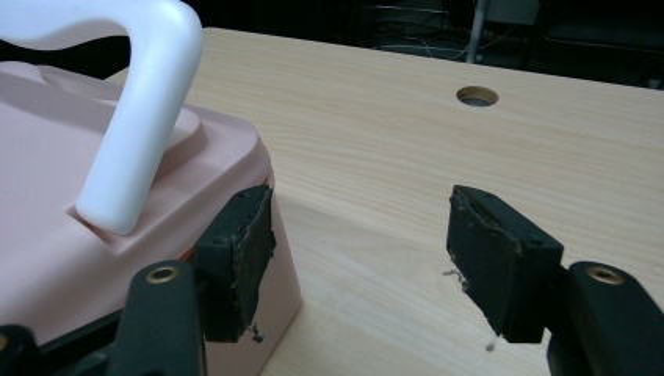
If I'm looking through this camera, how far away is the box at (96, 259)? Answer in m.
0.114 m
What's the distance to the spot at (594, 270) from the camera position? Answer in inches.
2.5 in
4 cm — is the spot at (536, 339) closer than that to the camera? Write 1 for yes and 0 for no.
0
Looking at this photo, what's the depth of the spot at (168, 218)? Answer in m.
0.132 m
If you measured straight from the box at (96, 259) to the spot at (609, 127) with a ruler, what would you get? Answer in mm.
459 mm
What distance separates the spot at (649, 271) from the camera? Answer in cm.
24.5 cm
